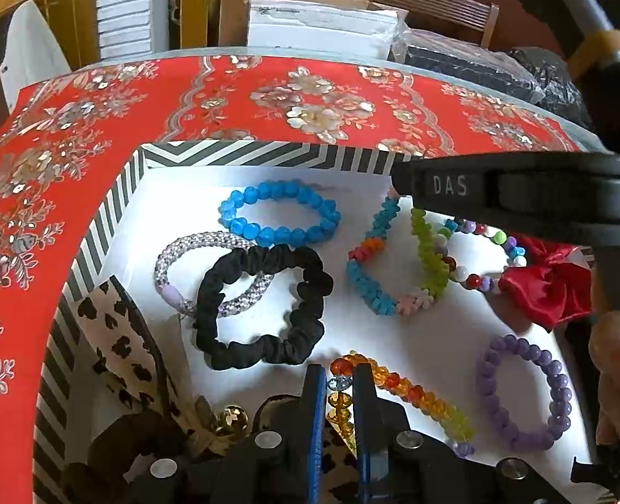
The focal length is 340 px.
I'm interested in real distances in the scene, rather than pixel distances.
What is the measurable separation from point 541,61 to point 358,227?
79.1 cm

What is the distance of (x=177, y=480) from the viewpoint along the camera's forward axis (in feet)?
0.202

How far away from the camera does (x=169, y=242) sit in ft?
0.604

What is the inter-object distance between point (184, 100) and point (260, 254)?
0.807 ft

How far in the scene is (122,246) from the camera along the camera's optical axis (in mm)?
171

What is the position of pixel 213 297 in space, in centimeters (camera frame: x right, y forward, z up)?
(-4.5, 15.3, -2.0)

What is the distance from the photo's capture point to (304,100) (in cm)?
33.4

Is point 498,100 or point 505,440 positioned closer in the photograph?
point 505,440

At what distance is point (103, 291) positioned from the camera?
11.5cm

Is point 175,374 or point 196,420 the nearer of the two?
point 196,420

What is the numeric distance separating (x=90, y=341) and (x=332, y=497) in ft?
0.357

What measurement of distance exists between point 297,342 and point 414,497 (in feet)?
0.314

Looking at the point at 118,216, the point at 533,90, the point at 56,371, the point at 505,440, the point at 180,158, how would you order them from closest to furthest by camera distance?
the point at 56,371 < the point at 505,440 < the point at 118,216 < the point at 180,158 < the point at 533,90

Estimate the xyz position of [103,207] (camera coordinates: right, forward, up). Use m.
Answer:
(-0.109, 0.154, 0.026)

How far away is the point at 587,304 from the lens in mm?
158

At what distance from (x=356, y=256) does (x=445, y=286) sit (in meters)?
0.057

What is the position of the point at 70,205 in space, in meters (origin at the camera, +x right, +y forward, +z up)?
(-0.180, 0.207, 0.039)

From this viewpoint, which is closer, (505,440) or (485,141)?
(505,440)

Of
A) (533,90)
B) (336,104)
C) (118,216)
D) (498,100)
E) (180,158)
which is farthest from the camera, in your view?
(533,90)

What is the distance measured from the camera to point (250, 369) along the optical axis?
5.70 inches

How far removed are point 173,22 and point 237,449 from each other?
123.1cm

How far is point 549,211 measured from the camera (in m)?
0.059

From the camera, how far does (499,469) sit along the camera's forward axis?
0.059 metres
